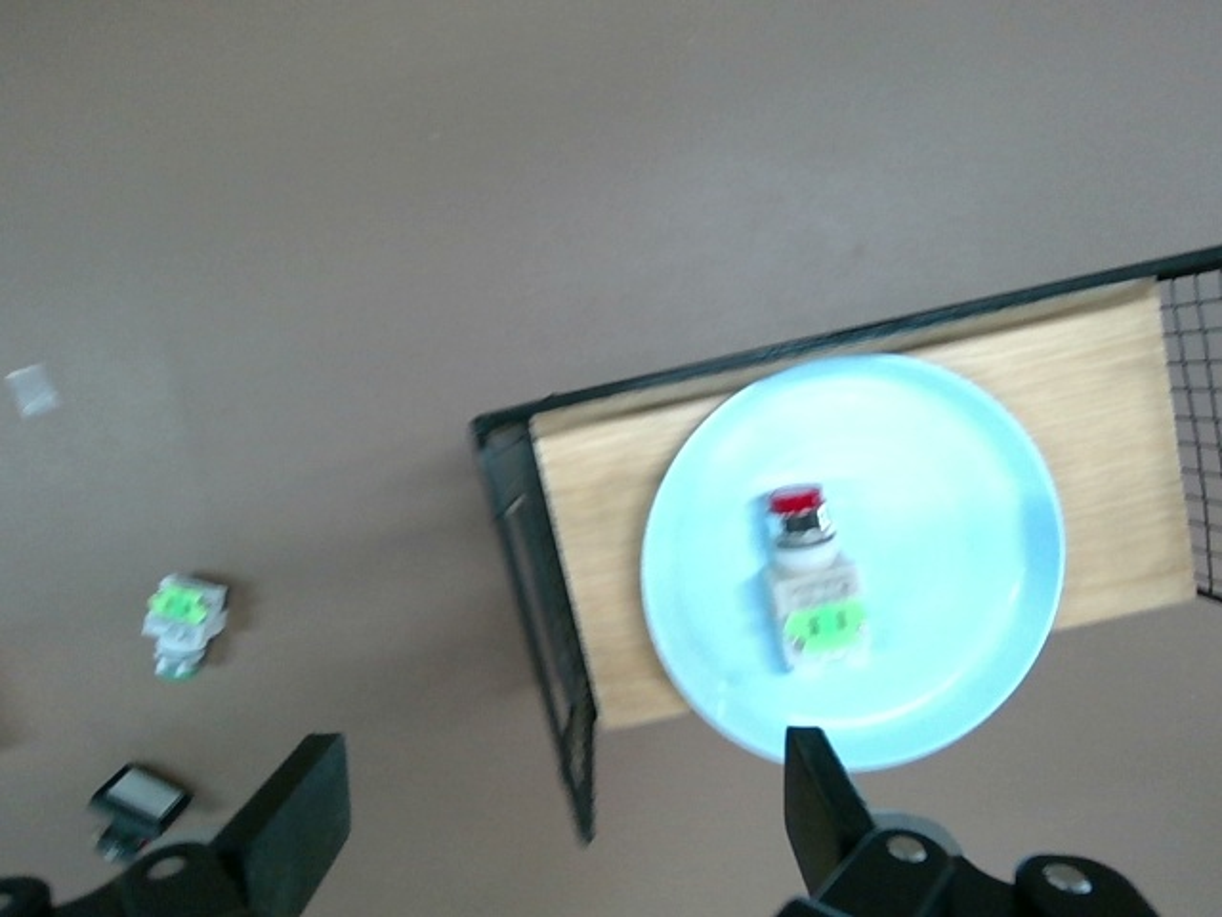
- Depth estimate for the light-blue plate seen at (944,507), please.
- 0.336 m
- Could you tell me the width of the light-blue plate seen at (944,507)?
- 0.187 m
